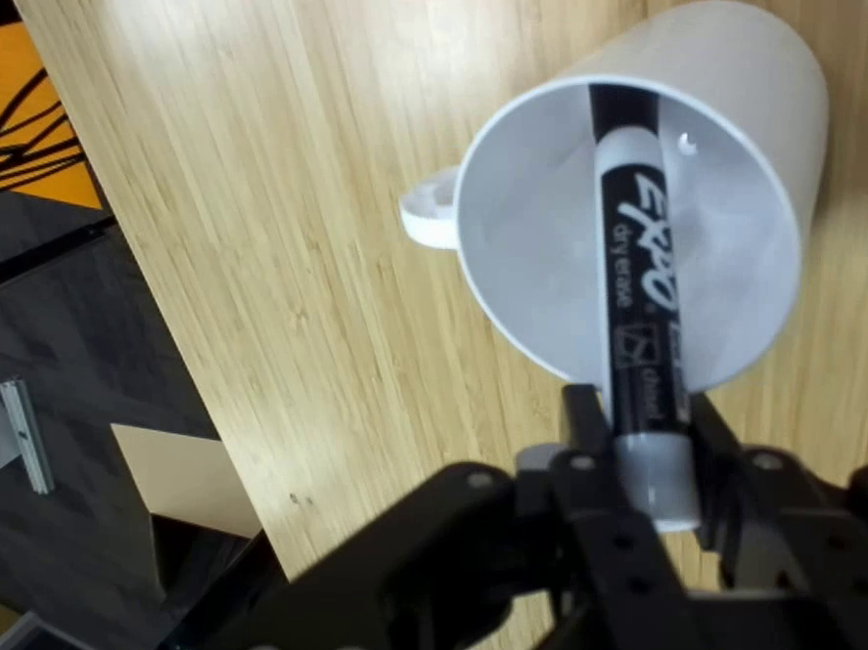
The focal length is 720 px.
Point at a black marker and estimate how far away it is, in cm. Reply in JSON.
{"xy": [645, 388], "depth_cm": 14.9}
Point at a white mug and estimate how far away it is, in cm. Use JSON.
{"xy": [714, 53], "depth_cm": 14.6}
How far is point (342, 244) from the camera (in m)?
0.291
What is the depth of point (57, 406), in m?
2.136
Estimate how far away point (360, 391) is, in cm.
34.0
